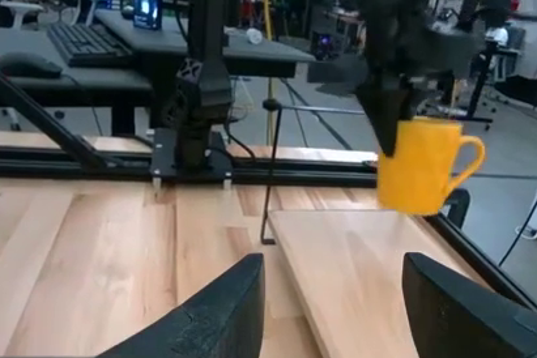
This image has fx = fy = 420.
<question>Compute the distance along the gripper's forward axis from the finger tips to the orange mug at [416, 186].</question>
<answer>33.3 cm.</answer>
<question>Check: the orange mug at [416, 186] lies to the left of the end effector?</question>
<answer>No.</answer>
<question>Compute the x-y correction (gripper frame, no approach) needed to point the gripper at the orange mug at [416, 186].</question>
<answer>Right: 11.5 cm, down: 9.4 cm.</answer>
